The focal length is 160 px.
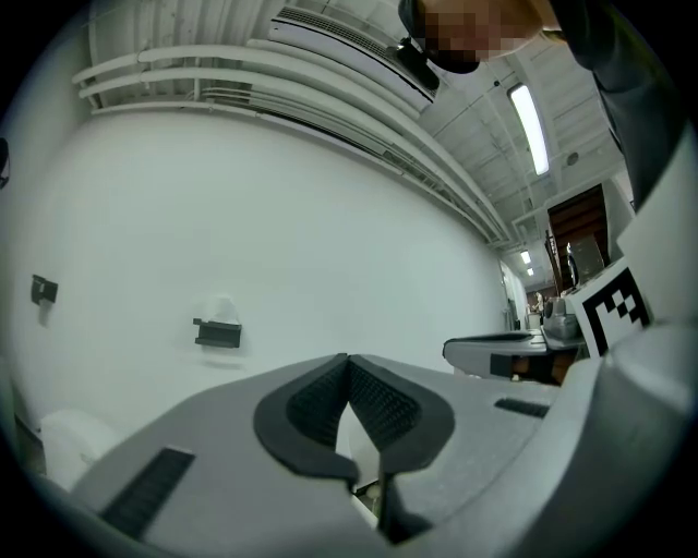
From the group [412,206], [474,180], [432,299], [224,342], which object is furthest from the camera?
[474,180]

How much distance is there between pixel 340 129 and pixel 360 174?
1.512 ft

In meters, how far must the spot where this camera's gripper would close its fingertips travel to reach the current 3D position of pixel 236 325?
0.594

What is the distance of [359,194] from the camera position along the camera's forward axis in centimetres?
116.9

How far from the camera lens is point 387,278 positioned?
104.3cm

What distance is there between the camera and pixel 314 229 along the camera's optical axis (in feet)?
2.945

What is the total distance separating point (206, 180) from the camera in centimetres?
66.5

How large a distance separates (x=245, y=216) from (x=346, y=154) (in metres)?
1.075

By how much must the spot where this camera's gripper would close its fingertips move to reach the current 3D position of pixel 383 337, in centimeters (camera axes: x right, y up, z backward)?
(20.3, -30.1, -79.0)

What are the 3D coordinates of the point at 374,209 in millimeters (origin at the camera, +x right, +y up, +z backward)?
(214, 503, -1196)

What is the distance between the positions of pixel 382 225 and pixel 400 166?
951 millimetres

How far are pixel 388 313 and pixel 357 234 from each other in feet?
1.736

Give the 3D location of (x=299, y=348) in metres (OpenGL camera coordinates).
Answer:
(-0.208, -0.322, -0.680)

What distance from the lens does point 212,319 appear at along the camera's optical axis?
0.479m

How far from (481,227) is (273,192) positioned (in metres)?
2.991

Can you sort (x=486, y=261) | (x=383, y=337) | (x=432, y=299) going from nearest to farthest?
(x=383, y=337) → (x=432, y=299) → (x=486, y=261)

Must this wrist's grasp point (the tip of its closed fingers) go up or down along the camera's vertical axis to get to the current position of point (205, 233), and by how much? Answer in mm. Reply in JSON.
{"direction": "up", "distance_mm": 248}

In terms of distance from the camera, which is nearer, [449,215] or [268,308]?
[268,308]

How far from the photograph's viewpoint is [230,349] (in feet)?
1.803

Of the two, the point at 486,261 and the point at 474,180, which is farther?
the point at 486,261

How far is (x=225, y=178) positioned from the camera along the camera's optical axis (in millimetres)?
720

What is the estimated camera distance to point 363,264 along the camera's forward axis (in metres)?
0.985

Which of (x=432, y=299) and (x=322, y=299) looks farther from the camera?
(x=432, y=299)

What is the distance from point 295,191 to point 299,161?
302mm

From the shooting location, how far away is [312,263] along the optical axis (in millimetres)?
832

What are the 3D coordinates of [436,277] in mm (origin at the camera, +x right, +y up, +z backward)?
(786, -15, -1332)

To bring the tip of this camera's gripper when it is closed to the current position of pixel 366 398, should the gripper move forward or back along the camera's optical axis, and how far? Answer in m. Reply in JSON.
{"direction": "back", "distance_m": 0.025}
